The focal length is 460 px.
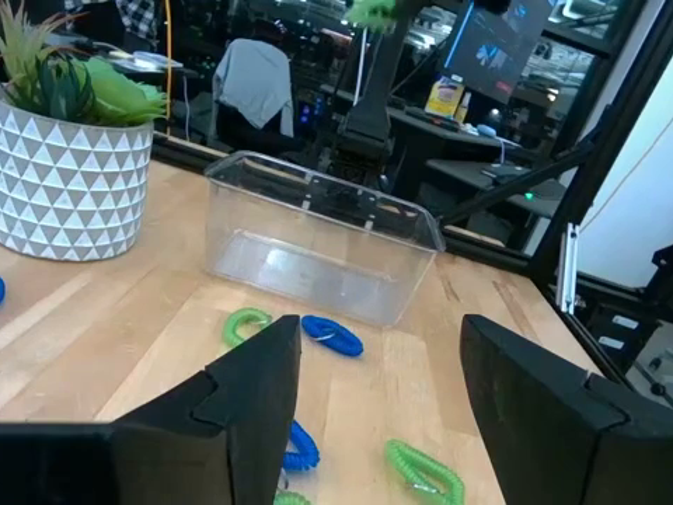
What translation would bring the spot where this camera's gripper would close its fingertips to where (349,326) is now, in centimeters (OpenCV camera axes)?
(0.2, 5.4, 34.6)

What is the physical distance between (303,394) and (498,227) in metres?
0.891

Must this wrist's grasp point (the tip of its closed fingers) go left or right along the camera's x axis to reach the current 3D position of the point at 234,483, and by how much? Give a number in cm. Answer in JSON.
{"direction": "left", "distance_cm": 2.5}

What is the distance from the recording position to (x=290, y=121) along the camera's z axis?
2.895 m

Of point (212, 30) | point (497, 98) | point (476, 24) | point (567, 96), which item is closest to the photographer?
point (476, 24)

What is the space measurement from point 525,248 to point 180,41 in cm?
309.8

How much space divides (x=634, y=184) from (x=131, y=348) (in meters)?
3.027

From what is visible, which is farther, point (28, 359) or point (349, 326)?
point (349, 326)

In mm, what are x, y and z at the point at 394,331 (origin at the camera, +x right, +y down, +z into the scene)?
(60, 82, 470)

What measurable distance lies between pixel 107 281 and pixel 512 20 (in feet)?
4.479

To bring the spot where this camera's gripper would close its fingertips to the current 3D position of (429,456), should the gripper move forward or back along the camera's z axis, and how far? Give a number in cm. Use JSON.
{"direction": "forward", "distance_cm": 21.5}

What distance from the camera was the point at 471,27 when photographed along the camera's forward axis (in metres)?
1.203

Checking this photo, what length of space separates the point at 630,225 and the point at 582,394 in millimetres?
3214

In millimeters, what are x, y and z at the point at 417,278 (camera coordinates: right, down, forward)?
(78, 25, 438)

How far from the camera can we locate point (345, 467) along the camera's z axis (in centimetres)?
29.2

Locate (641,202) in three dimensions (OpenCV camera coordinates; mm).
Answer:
(1836, -299, 2686)

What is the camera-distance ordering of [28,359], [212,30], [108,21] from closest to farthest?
[28,359] < [108,21] < [212,30]

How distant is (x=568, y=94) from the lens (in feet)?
12.218

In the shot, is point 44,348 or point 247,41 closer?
point 44,348

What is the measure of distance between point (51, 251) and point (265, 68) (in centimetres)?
269.4

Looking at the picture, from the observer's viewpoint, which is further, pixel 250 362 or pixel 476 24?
pixel 476 24

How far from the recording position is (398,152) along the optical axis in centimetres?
121.6

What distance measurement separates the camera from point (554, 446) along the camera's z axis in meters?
0.067

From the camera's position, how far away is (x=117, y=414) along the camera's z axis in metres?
0.277

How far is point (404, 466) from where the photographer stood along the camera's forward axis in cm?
29.7

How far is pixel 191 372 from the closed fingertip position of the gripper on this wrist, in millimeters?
257

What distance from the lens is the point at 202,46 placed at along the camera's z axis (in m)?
3.255
